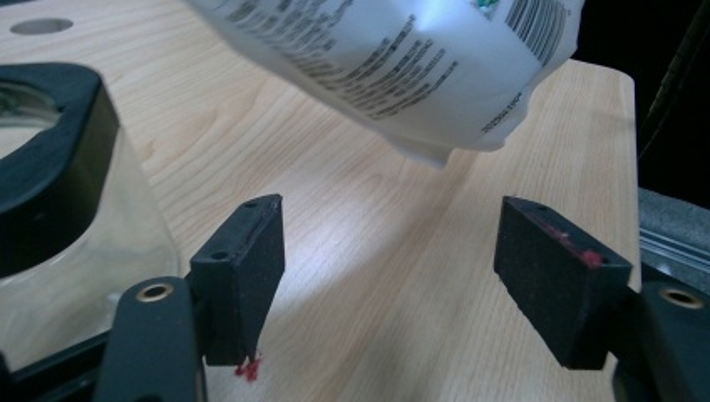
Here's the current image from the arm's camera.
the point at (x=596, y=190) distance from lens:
213 mm
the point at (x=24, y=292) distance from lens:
135 mm
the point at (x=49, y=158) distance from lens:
76 mm
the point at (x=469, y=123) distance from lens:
132 mm
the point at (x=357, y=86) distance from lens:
119 mm
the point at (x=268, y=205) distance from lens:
94 mm
